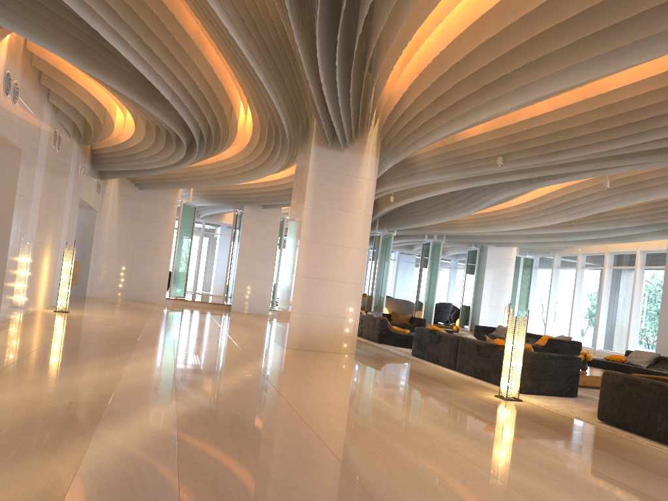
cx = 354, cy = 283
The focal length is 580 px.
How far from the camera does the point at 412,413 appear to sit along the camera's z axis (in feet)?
18.2

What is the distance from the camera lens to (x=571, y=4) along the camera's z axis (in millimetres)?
5150

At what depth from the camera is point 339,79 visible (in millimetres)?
7293

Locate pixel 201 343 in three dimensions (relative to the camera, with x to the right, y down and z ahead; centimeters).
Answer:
(-241, 94, 911)

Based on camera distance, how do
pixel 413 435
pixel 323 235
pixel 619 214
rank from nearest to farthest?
pixel 413 435
pixel 323 235
pixel 619 214

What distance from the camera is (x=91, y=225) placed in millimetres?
17450

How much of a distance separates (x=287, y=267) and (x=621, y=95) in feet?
20.1

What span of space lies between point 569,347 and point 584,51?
979 centimetres

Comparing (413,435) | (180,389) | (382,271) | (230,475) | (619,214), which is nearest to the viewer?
(230,475)

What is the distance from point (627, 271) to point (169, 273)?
15.2 m

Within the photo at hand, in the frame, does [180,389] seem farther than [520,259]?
No

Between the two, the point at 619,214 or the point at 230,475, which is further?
the point at 619,214

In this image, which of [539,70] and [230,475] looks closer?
[230,475]

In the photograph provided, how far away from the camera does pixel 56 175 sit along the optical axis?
11239 millimetres

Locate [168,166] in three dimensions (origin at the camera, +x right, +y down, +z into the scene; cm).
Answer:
(-459, -292, 1431)

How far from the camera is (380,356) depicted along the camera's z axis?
34.6ft

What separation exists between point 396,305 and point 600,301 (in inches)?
312

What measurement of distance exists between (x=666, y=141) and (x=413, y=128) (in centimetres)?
346

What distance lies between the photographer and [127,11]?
6.21m

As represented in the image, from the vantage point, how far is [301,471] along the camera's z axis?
11.1ft

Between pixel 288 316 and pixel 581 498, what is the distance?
7065 millimetres

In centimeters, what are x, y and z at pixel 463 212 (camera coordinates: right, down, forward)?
(296, -192, 1562)

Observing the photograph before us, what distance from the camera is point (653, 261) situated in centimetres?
1768
